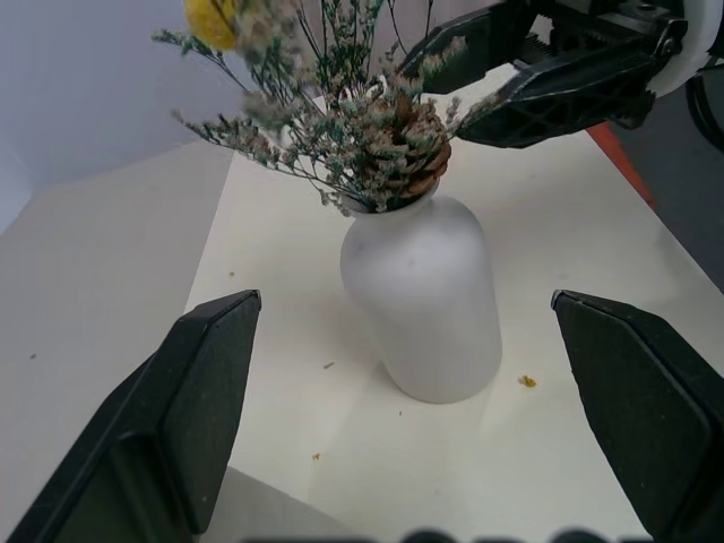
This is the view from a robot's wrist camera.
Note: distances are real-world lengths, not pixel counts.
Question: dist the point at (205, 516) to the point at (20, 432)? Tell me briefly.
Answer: Roughly 0.393m in a straight line.

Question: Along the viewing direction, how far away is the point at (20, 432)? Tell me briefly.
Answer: It's roughly 0.359m from the lens.

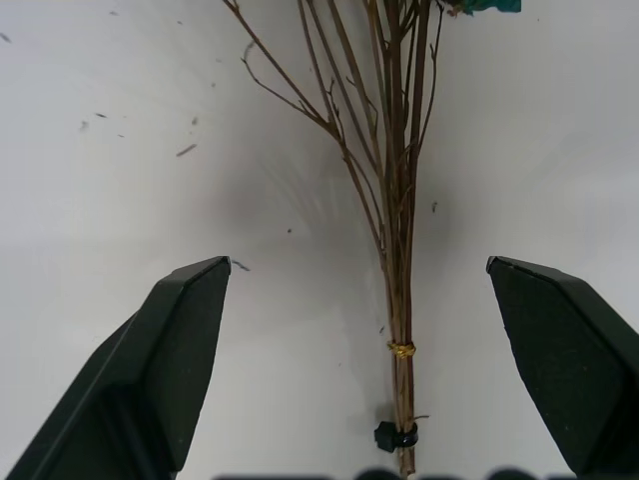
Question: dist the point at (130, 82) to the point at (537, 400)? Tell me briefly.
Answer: Roughly 0.150m in a straight line.

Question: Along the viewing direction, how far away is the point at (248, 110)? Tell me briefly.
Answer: It's roughly 0.133m from the lens.

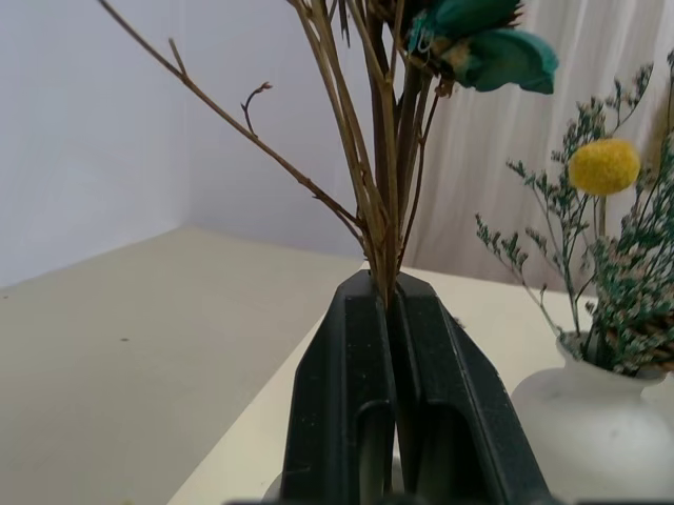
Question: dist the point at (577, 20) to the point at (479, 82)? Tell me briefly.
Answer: Roughly 1.273m in a straight line.

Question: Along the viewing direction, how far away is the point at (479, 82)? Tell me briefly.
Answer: It's roughly 0.080m from the lens.

